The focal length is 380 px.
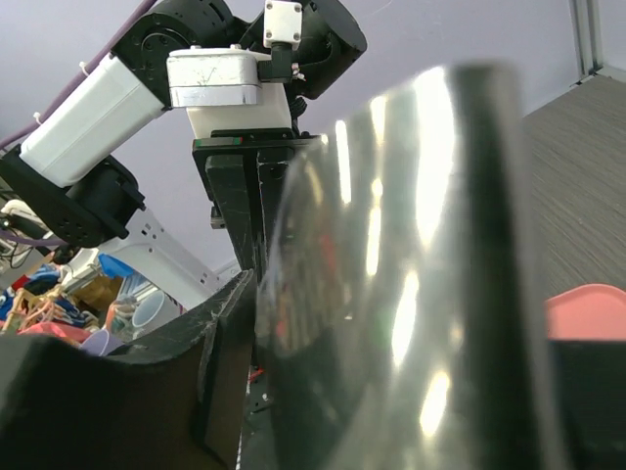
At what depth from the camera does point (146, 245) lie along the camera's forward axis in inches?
18.14

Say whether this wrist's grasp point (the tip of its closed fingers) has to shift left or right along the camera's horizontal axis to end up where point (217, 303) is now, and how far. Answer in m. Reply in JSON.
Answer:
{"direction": "left", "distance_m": 0.024}

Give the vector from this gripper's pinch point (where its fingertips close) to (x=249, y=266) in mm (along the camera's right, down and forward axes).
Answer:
(-40, 3, 103)

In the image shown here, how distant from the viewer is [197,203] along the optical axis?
0.832 meters

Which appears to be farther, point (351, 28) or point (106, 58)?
point (106, 58)

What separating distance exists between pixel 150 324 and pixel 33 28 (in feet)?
1.798

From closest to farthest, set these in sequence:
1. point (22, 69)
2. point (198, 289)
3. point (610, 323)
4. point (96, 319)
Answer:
1. point (610, 323)
2. point (198, 289)
3. point (22, 69)
4. point (96, 319)

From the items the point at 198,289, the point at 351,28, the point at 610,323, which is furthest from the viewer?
the point at 198,289

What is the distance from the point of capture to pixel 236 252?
250mm

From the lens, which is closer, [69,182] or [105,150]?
[105,150]

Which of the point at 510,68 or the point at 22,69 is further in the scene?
the point at 510,68

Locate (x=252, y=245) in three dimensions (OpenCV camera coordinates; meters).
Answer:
(-0.040, 0.007, 0.248)

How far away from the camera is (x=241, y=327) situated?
0.348 ft

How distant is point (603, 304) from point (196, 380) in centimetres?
51.1

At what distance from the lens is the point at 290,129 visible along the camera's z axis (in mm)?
235

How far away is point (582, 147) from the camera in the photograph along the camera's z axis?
60.2 centimetres

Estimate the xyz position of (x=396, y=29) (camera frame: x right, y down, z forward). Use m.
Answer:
(0.144, -0.359, 0.668)

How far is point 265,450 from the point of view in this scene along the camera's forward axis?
54.1 cm

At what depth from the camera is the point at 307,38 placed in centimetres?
24.5

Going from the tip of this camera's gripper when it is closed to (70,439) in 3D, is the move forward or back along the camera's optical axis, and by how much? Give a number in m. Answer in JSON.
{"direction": "back", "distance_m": 0.111}

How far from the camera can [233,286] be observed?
12.3 cm

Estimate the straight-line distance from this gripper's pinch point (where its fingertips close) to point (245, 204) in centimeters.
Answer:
10.3

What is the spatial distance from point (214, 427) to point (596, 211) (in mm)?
600

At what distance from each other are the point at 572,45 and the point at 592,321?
57.0 centimetres

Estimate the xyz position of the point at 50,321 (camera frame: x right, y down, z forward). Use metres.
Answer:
(-1.819, 0.600, 2.610)

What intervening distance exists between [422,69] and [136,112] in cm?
57.2

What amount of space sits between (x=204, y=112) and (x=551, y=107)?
711 mm
